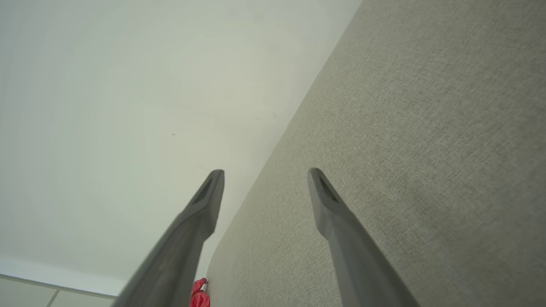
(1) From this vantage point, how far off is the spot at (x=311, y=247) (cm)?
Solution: 23.3
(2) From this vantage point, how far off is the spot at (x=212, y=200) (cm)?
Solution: 9.3
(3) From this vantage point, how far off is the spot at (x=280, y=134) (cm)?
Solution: 65.6
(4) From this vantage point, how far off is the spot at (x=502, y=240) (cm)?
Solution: 10.5
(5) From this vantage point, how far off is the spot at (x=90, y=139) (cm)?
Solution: 64.1
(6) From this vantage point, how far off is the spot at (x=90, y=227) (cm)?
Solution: 85.8
